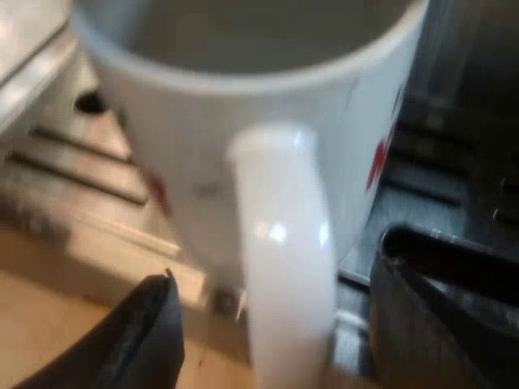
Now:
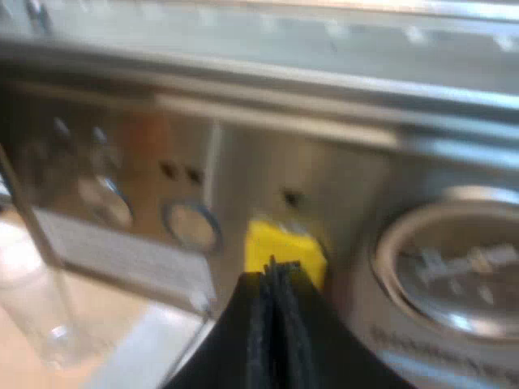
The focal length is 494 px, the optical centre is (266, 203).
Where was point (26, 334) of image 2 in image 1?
out of view
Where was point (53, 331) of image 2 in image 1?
out of view
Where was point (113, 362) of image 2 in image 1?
out of view
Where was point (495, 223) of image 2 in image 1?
out of view
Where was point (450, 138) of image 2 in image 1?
out of view
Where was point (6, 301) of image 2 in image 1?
out of view
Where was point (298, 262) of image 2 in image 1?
out of view
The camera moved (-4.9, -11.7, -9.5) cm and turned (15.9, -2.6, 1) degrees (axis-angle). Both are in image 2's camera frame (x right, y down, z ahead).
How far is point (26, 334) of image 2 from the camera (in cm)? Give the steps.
Match in image 1: out of view, so can't triangulate
Estimated depth ≈ 45.0 cm
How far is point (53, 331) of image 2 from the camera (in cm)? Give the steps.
Match in image 1: out of view, so can't triangulate
Estimated depth ≈ 45.1 cm
